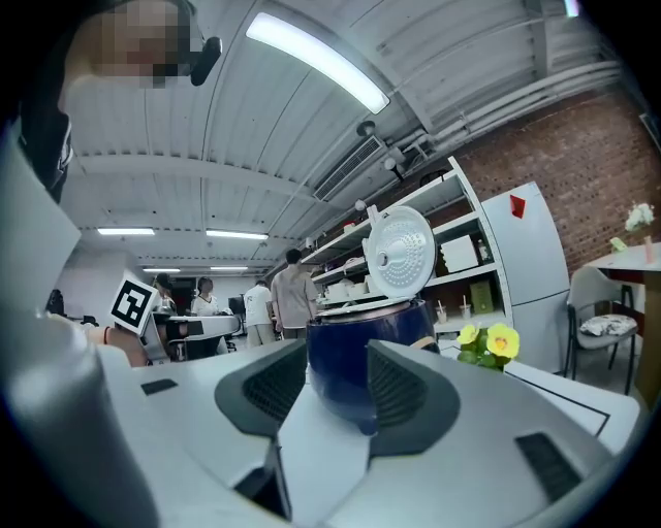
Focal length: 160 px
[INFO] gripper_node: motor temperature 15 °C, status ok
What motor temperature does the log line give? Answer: The log line gives a motor temperature of 15 °C.
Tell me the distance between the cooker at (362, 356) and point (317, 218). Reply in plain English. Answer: Around 11.3 feet.
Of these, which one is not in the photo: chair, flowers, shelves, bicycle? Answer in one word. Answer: Bicycle
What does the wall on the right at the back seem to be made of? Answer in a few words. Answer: Reddish-brown brick
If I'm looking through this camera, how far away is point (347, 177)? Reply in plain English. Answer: Approximately 6.3 feet.
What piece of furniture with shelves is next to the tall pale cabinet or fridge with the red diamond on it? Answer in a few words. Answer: A white shelving unit
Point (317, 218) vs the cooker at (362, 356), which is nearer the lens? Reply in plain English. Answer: the cooker at (362, 356)
